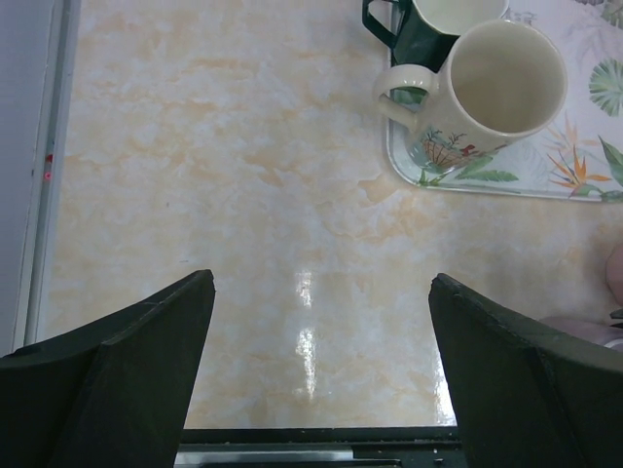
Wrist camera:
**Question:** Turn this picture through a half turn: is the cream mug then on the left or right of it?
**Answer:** left

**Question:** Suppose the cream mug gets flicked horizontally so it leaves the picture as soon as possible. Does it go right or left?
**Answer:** right

